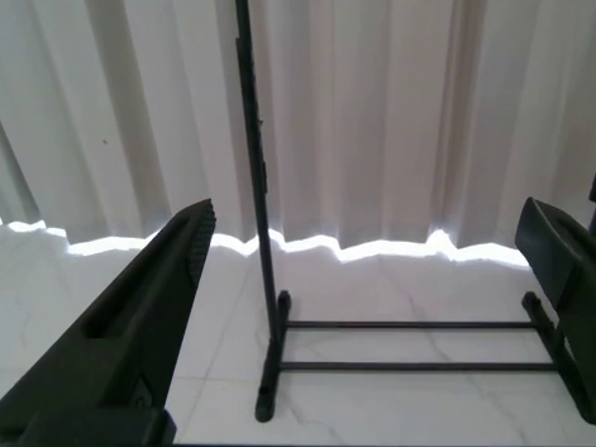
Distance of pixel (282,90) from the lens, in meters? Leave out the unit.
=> 1.140
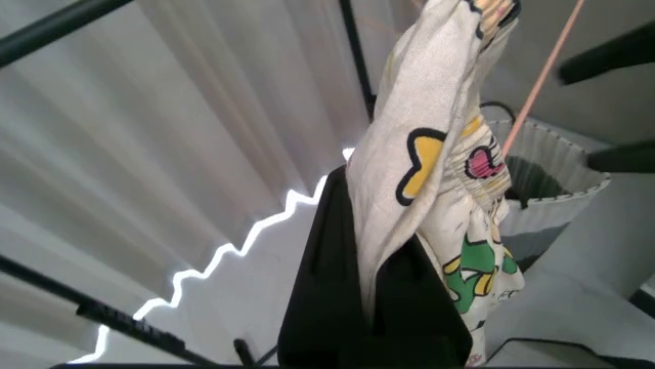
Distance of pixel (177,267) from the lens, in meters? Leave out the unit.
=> 1.158
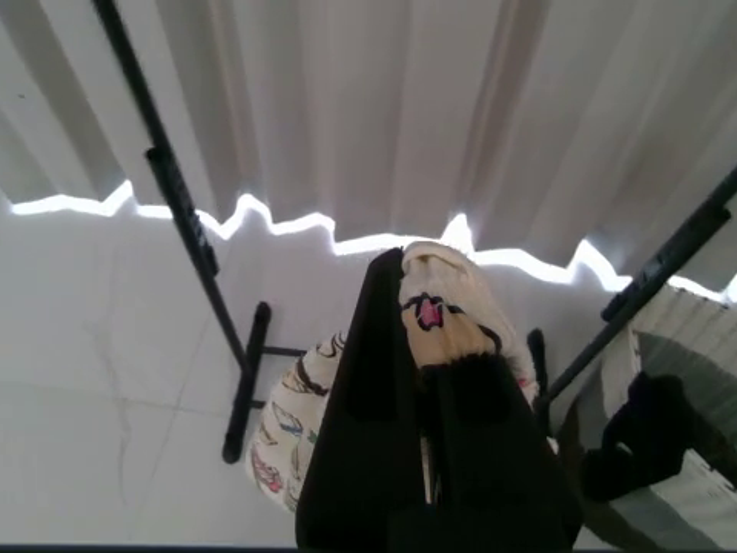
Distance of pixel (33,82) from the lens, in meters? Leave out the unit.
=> 1.057
